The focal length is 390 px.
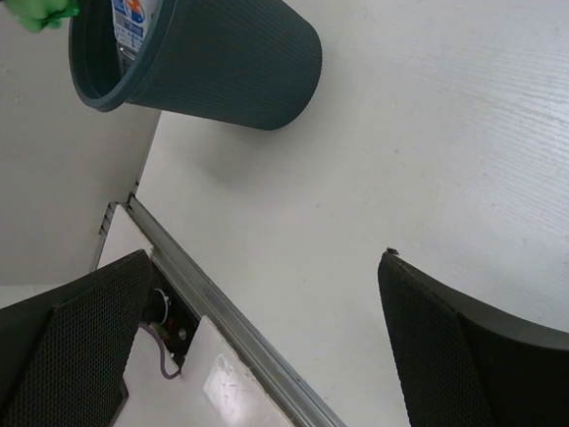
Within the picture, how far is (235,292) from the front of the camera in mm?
592

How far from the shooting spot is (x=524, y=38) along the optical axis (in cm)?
35.6

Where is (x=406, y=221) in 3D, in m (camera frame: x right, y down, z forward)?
(0.133, 0.009, 0.419)

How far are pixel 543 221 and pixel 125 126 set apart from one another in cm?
78.7

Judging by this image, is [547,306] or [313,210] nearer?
[547,306]

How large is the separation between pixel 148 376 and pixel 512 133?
0.72 m

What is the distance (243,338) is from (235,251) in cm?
13.0

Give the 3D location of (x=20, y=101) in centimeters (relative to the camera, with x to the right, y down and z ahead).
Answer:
(-47.7, -20.2, 68.0)

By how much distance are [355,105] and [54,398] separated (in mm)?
448

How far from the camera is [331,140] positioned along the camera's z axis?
1.620 feet

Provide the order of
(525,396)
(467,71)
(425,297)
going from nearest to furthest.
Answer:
(525,396) < (425,297) < (467,71)

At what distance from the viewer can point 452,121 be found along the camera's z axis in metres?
0.40

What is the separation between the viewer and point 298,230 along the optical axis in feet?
1.70

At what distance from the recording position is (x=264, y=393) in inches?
20.85

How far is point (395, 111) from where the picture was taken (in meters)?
0.44

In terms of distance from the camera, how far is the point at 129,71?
1.125 feet

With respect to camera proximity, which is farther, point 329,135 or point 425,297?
point 329,135

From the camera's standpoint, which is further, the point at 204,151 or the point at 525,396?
the point at 204,151

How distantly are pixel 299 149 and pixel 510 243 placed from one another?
0.28 meters

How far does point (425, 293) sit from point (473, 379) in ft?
0.09

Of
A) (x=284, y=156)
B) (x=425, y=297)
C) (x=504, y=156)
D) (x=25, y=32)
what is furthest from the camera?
(x=25, y=32)

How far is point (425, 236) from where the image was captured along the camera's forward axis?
0.40 metres

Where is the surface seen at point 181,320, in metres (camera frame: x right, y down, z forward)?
(-0.181, 0.189, 0.675)
